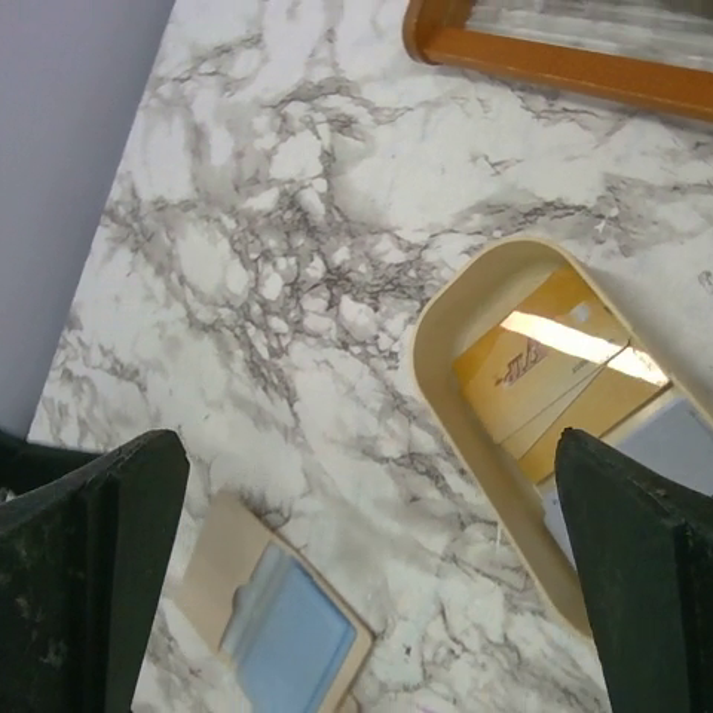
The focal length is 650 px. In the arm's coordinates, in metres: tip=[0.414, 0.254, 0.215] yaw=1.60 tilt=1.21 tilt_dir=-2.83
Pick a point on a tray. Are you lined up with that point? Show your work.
Tray: pixel (483, 441)
Going straight down, the gripper lands at: (633, 479)
Offset right in the picture ≈ -0.068 m
Offset up in the picture ≈ 0.021 m
Picture right, in the arm's axes = (cos(yaw), sin(yaw)) = (cos(1.60), sin(1.60)) = (-0.029, 1.000)
Picture up, in the arm's axes = (-sin(yaw), cos(yaw)) = (-1.000, -0.029)
Move = offset right · picture right + offset up · picture up = -0.068 · (-0.029, 1.000) + 0.021 · (-1.000, -0.029) = (-0.019, -0.069) m
New position = tip + move = (0.414, 0.254) + (-0.019, -0.069) = (0.395, 0.185) m
Length of the move = √((-0.019)² + (-0.069)²) = 0.072 m
Lined up (within 0.02 m)? 0.072 ≥ 0.02, so no
